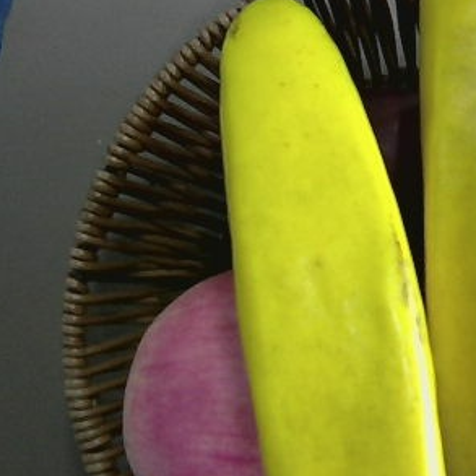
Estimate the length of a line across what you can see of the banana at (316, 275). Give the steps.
Actual span ≈ 3.7 cm
Edge pixels: (237, 288), (412, 260)
Span in the image = √((412 − 237)² + (288 − 260)²) = 177 px
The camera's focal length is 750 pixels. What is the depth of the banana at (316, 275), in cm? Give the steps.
Distance from the camera = focal length × actual span ÷ span in the image = 750 × 3.7 ÷ 177 = 15.7 cm
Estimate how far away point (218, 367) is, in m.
0.180
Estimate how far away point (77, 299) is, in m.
0.225
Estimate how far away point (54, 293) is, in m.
0.270
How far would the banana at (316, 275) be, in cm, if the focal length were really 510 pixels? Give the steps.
Distance from the camera = focal length × actual span ÷ span in the image = 510 × 3.7 ÷ 177 = 10.7 cm
